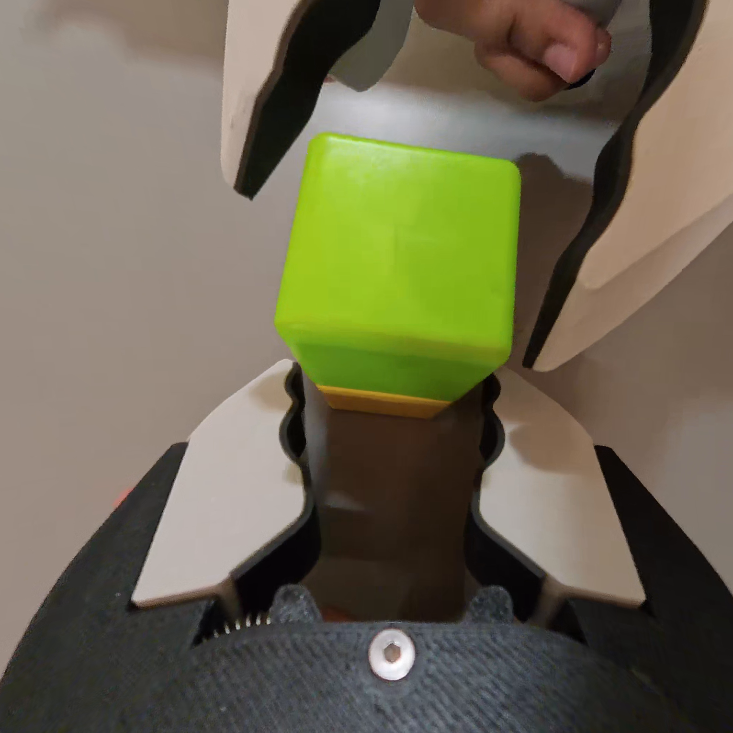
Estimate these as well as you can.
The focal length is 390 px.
Pick the farther one: the point at x=621, y=559 or the point at x=86, y=445. Tell me briefly.
The point at x=86, y=445 is more distant.

Which is closer: the point at x=361, y=5, the point at x=206, y=48? Tell me briefly.
It looks like the point at x=361, y=5 is nearer.

How far does the camera sit from the point at x=307, y=320? [m] Tell me briefly.
Looks like 0.067 m.

Please compute the straight-line distance between the point at x=538, y=443 and the point at x=307, y=320. [m] Tell me briefly.
Just about 0.059 m.

Give the depth of the point at x=538, y=443 relative to the camera. [m] Tell me briefly.
Close to 0.085 m.

What's the camera depth reading for the point at x=605, y=202? [m] Tell me briefly.
About 0.067 m from the camera.

